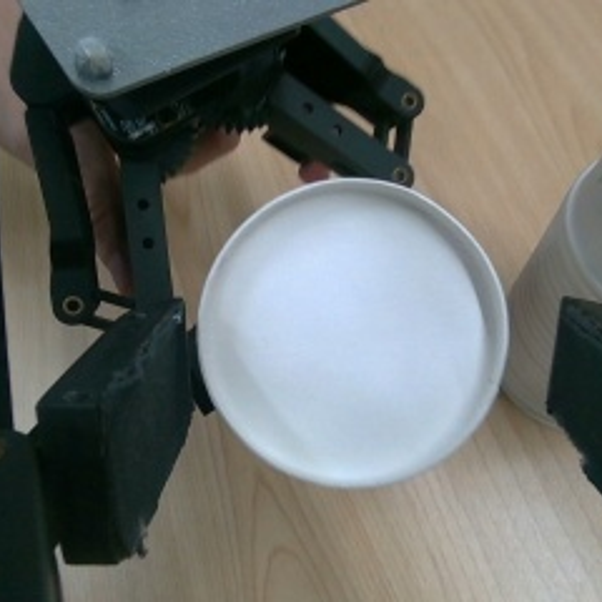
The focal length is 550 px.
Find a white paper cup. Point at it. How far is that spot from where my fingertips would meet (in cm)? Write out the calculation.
Where the fingertips would meet: pixel (365, 332), depth ≈ 11.2 cm
White paper cup: pixel (354, 314), depth ≈ 11.9 cm
Ahead = object depth - fingertip depth = 11.9 - 11.2 = 0.7 cm
Right of the fingertips ≈ -0.2 cm
Down from the fingertips ≈ -0.3 cm
Straight-line distance = √(ahead² + right² + down²) = √(0.7² + (-0.2)² + (-0.3)²) = 0.8 cm
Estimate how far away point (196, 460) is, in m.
0.237
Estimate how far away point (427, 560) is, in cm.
21.6
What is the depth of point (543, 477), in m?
0.228
